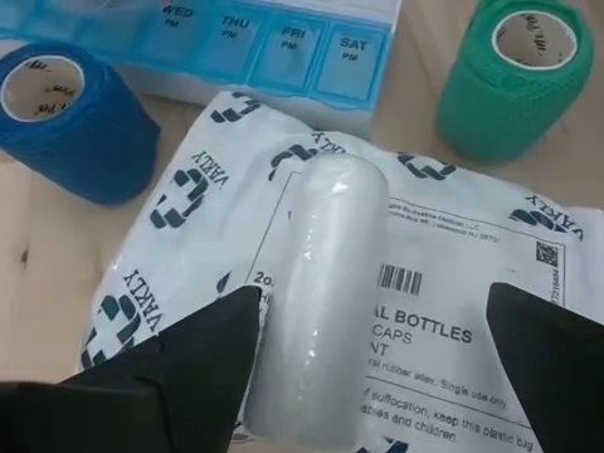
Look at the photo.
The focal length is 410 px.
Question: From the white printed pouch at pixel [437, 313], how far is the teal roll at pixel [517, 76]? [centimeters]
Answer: 8.7cm

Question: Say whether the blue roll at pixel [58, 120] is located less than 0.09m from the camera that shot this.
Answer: no

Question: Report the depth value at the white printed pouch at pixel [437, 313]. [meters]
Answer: 0.115m

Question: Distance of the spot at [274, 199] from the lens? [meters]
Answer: 0.138m

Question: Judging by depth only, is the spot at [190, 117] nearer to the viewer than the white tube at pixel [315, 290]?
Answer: no

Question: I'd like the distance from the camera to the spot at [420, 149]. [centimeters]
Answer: 18.6cm

